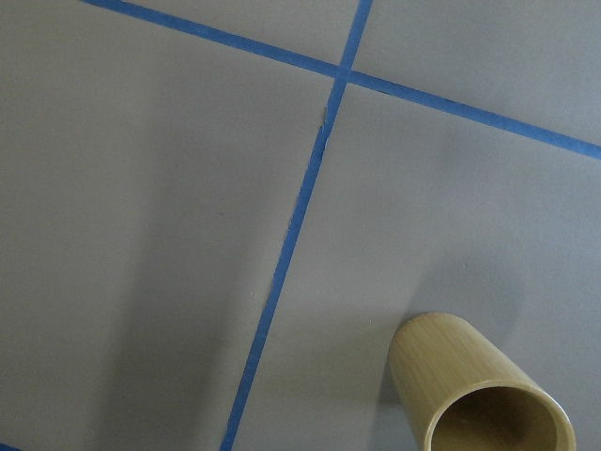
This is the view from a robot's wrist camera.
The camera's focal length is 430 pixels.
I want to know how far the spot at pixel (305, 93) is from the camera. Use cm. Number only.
36
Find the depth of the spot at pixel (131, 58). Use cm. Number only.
36
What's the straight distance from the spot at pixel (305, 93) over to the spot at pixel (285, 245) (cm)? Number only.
13
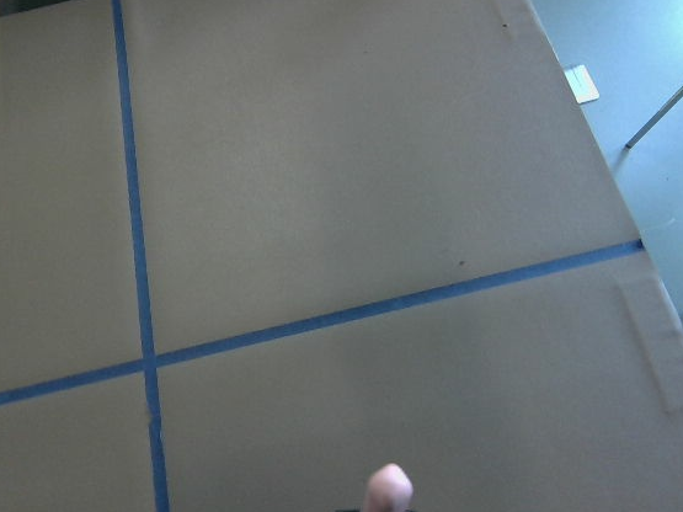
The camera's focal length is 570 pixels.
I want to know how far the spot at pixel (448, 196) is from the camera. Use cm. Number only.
48
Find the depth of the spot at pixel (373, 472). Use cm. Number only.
41
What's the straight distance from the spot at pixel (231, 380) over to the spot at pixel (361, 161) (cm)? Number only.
22
